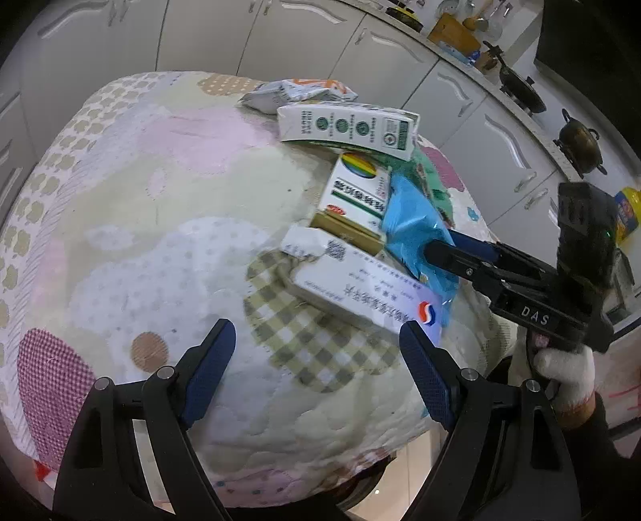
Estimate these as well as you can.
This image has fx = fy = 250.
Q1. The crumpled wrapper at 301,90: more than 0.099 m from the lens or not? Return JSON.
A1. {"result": true}

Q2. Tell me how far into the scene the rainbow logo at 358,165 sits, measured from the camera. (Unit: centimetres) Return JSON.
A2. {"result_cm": 19.4}

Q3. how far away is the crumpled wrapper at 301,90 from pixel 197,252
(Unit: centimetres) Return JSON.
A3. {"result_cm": 18.6}

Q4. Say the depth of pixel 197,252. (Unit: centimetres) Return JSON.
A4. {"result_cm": 13.7}

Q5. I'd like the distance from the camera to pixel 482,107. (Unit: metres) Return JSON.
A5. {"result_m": 0.686}

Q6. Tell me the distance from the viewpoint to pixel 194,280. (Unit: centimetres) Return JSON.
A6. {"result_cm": 12.8}

